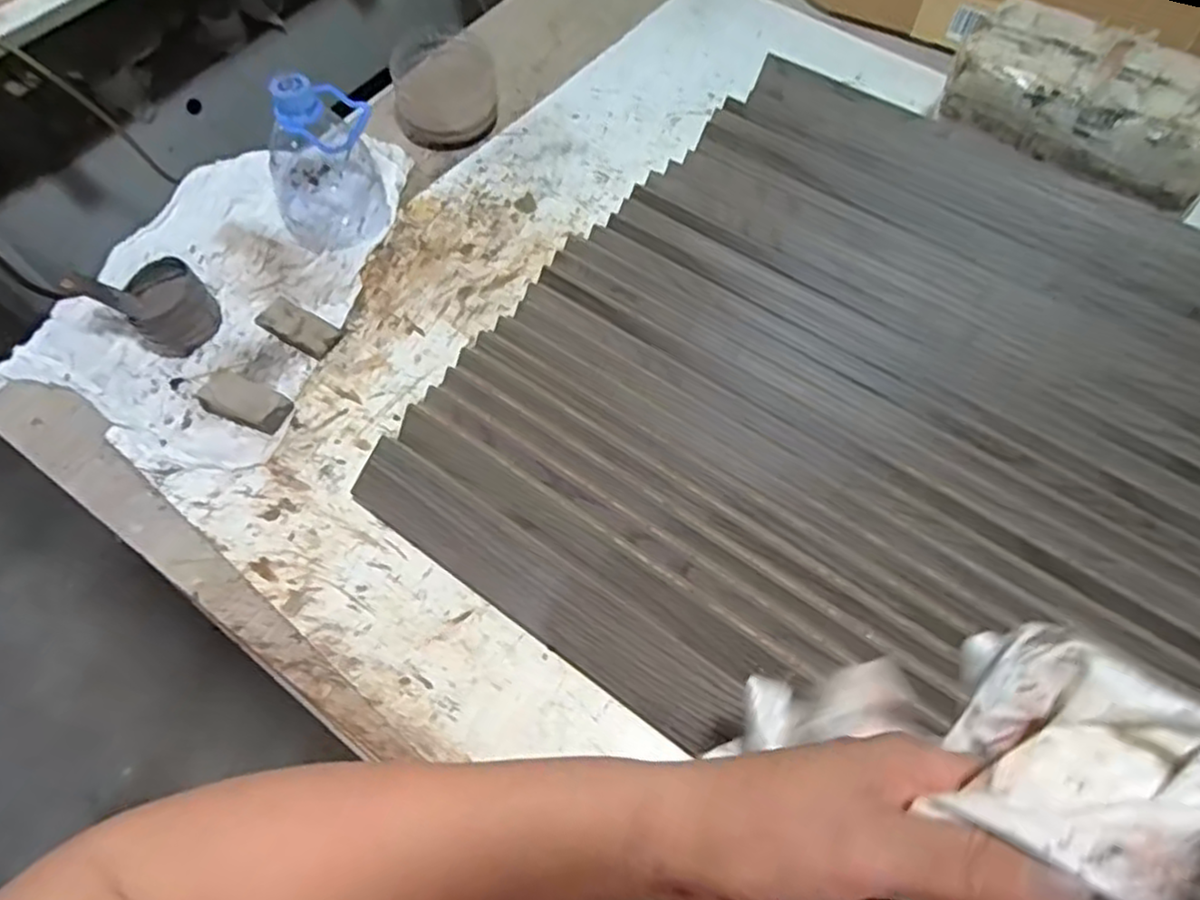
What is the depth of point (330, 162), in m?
0.57
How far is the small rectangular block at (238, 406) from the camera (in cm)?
56.1
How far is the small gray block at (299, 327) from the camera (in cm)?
59.7
